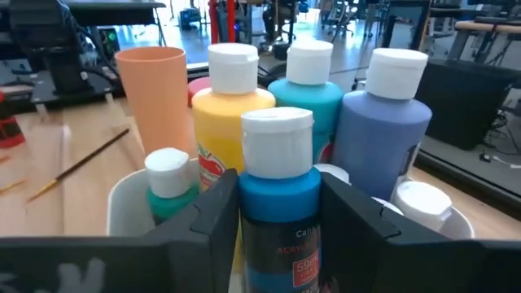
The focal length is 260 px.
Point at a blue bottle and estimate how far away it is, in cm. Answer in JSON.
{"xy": [384, 119], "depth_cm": 13.7}
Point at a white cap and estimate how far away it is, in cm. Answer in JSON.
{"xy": [396, 64], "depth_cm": 13.1}
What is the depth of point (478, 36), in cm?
215.2
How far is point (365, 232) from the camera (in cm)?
6.6
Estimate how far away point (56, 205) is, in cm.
26.8
